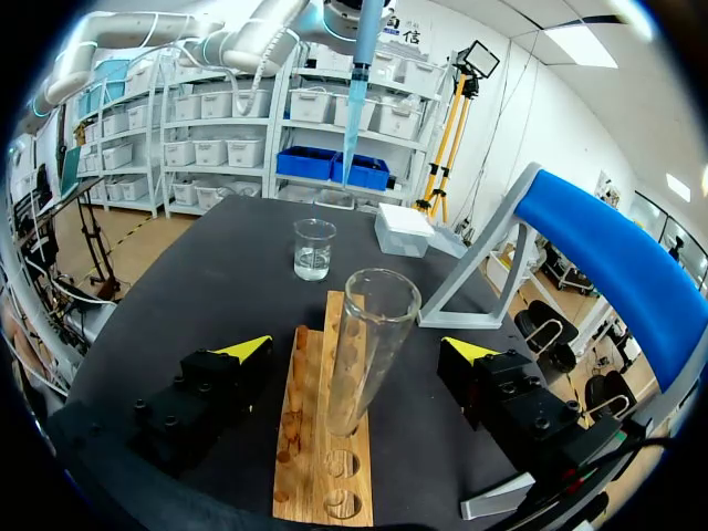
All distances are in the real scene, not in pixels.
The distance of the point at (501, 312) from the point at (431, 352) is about 14.9 centimeters.
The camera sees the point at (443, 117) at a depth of 138.8 centimeters.
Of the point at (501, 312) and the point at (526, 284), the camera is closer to the point at (501, 312).
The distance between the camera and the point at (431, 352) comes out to 29.5 centimeters.
